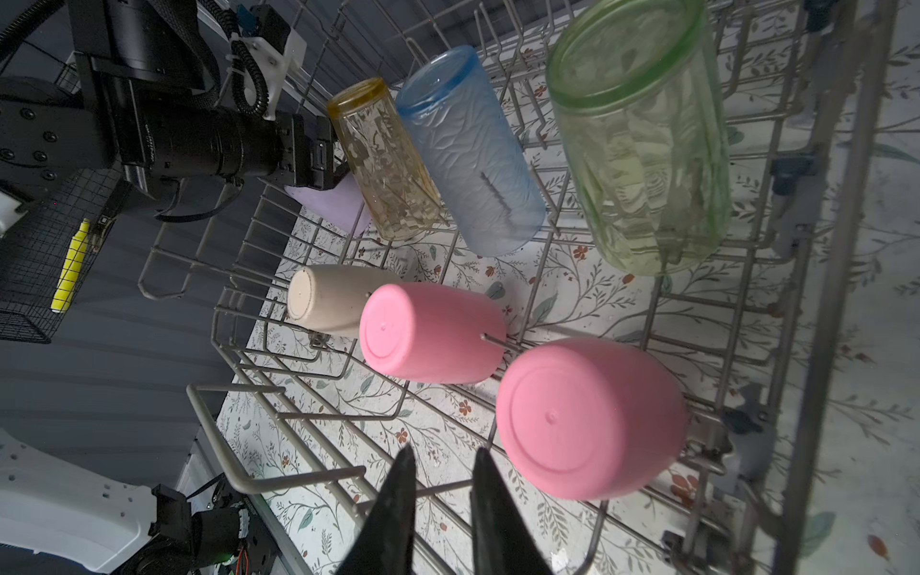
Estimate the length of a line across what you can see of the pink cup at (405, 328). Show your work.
Real size: about 9.5 cm
Endpoints: (360, 322), (486, 341)
Apparent size = sqrt((486 - 360)^2 + (341 - 322)^2) = 127 px
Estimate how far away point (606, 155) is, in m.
0.14
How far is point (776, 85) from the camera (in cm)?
24.2
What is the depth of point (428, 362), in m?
0.22
